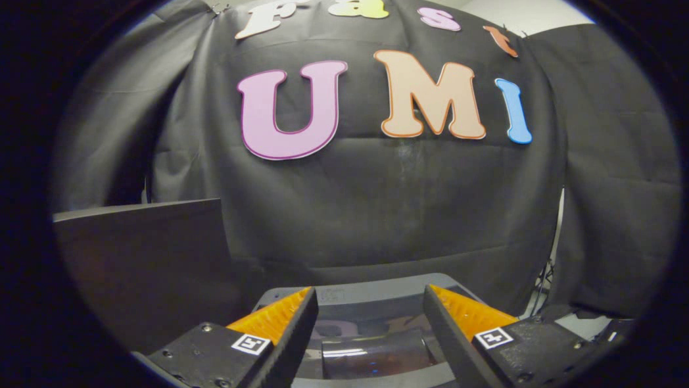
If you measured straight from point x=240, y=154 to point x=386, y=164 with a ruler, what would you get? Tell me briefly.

About 0.344 metres, straight-line.

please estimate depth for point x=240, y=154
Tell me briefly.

The camera is 0.466 metres from point x=240, y=154.

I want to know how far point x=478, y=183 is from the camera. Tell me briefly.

I'd say 0.484 metres.

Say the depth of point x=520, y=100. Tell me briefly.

Roughly 0.483 metres from the viewpoint.

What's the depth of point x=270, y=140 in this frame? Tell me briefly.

Estimated at 0.458 metres.

